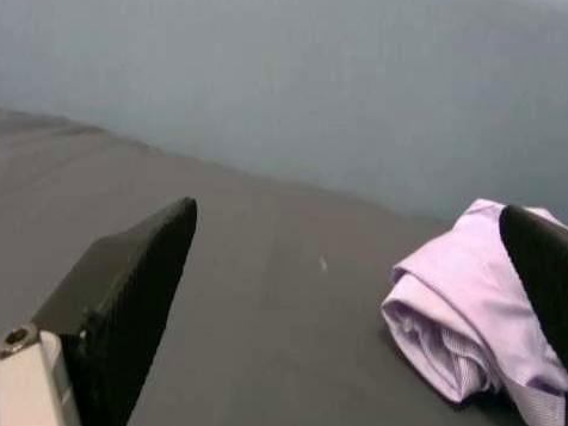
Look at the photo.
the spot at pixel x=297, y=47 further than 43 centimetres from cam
yes

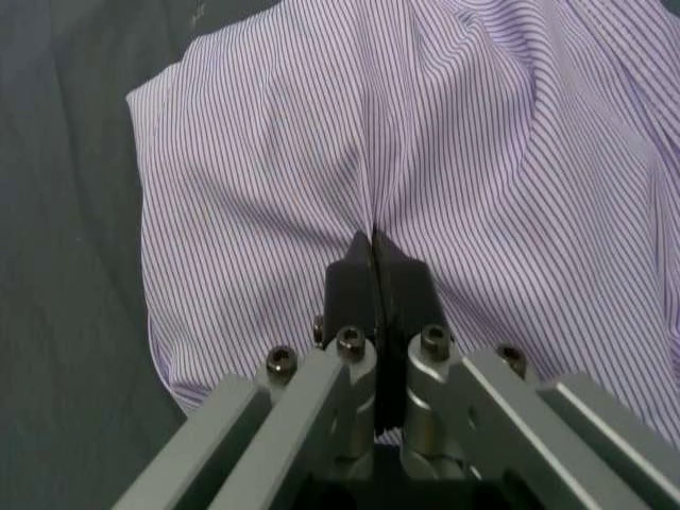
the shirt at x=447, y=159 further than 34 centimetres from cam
no

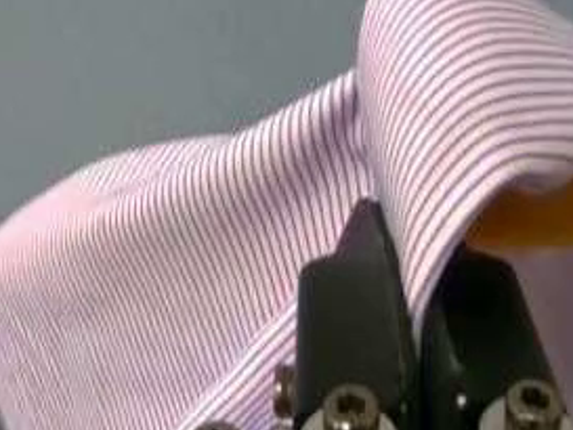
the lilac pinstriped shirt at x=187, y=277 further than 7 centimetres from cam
yes

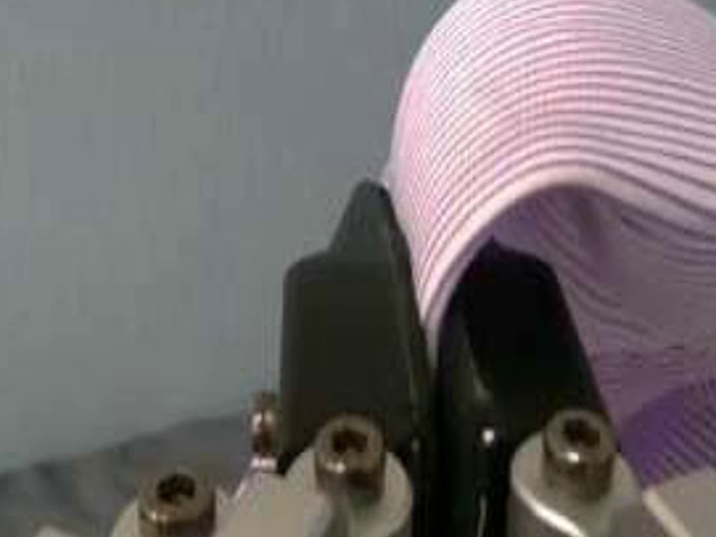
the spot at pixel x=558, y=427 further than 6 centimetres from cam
yes

